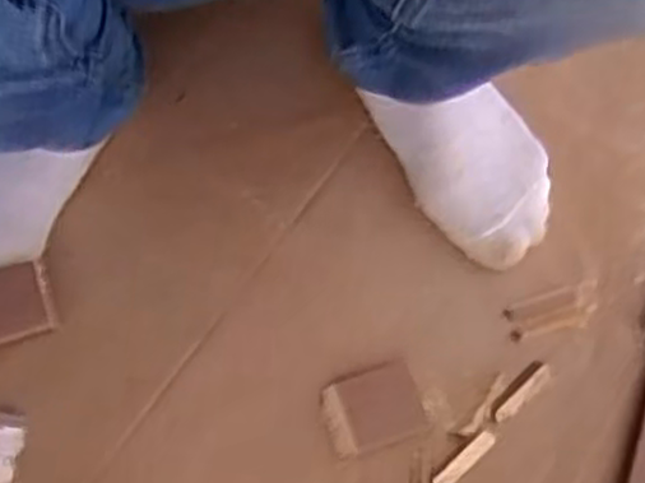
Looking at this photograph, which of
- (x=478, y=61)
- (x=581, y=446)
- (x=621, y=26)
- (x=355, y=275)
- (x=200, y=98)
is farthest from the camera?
(x=200, y=98)

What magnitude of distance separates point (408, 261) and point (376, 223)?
0.037 metres

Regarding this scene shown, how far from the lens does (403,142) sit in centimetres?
64.6

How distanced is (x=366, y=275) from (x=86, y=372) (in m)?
0.196

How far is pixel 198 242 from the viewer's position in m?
0.644

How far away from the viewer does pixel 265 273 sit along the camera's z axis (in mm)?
631

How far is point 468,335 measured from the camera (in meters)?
0.603

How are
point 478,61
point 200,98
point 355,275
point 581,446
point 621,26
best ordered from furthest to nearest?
point 200,98
point 355,275
point 581,446
point 478,61
point 621,26

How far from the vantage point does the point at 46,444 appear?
0.586 meters

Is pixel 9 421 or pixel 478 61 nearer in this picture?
pixel 478 61

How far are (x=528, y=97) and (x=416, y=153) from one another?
113 millimetres

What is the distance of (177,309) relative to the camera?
0.623 meters

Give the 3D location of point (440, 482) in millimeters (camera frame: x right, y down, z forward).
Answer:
(72, 148, 553)

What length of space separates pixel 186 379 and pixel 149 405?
2.8cm

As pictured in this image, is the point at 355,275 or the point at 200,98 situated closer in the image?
the point at 355,275

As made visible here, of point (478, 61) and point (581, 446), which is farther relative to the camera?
point (581, 446)

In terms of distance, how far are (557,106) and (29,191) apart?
38.5 centimetres

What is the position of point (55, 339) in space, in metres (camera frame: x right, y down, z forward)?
(-0.177, 0.065, 0.616)

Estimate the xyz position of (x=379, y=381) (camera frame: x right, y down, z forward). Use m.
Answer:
(0.037, 0.091, 0.586)

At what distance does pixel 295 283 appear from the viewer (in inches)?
24.64

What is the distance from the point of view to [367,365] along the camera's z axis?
594mm

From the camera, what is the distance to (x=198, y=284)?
0.630m
